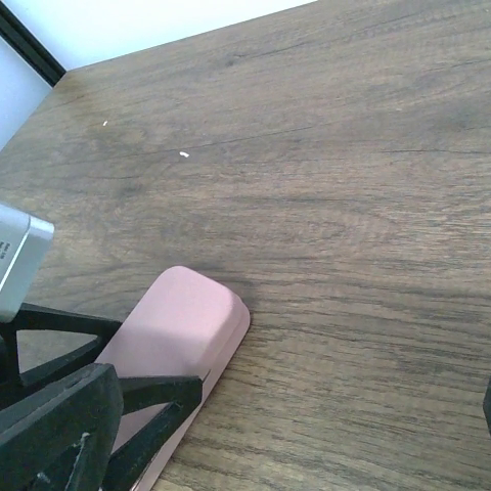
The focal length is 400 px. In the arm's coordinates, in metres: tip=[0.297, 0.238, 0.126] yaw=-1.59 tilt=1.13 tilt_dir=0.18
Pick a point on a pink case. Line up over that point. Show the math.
Pink case: at (186, 327)
Spot straight below the gripper: (398, 464)
Gap right in the picture ≈ -0.104 m
Gap up in the picture ≈ 0.070 m
Picture right, in the arm's axes = (cos(yaw), sin(yaw)) = (cos(-1.59), sin(-1.59)) = (-0.019, -1.000)
Picture up, in the arm's axes = (-sin(yaw), cos(yaw)) = (1.000, -0.019)
Move = gap right · picture right + gap up · picture up = -0.104 · (-0.019, -1.000) + 0.070 · (1.000, -0.019) = (0.072, 0.103) m
New position = tip + move = (0.297, 0.238) + (0.072, 0.103) = (0.369, 0.341) m
Length of the move = √(0.072² + 0.103²) = 0.126 m
Lined up already (within 0.02 m)? 0.126 ≥ 0.02, so no
